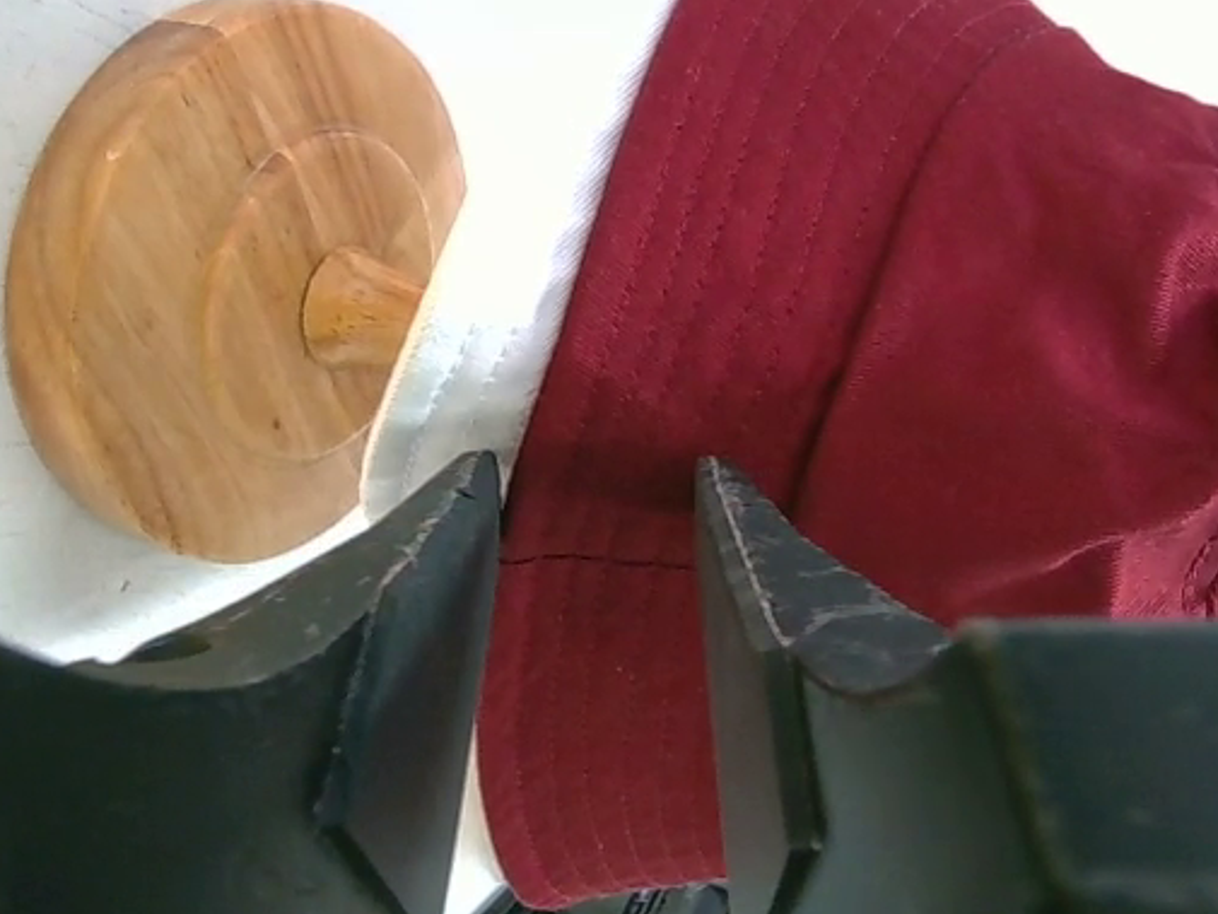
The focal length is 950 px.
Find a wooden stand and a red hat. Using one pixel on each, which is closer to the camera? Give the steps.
Wooden stand: at (244, 198), depth ≈ 22.3 cm
Red hat: at (1047, 331), depth ≈ 14.6 cm
Depths: 14.6 < 22.3
Closer to the camera: red hat
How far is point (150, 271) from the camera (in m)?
0.207
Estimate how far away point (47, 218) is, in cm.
19.4
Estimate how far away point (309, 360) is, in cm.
25.5
